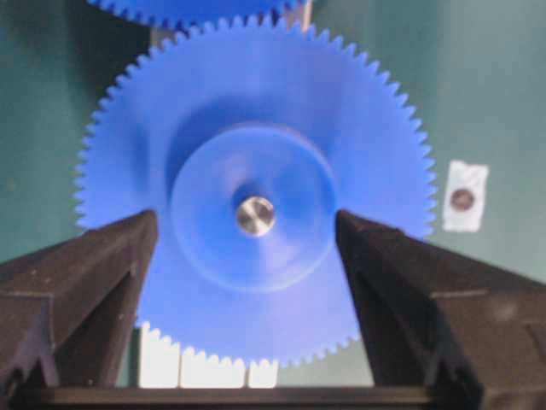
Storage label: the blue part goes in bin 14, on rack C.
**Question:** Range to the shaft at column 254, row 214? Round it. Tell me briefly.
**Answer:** Approximately 17cm.

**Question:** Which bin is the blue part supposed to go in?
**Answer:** The blue part goes in bin 14.

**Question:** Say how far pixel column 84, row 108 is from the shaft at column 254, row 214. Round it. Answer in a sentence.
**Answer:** That's roughly 12cm.

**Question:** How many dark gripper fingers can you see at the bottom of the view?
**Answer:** There are two dark gripper fingers.

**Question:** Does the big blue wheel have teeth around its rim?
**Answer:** Yes, it has teeth all around its rim.

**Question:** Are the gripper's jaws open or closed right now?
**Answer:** Open

